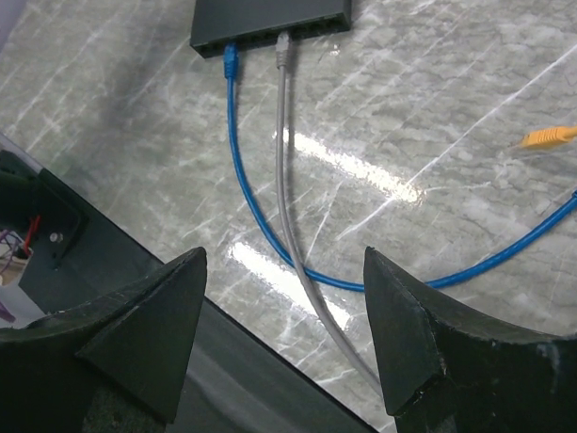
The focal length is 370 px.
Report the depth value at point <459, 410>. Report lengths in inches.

2.5 inches

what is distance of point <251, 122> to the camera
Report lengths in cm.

35.1 centimeters

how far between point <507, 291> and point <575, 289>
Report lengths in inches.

1.5 inches

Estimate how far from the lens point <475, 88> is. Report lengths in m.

0.274 meters

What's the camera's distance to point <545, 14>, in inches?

10.4 inches

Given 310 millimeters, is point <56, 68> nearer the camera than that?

No

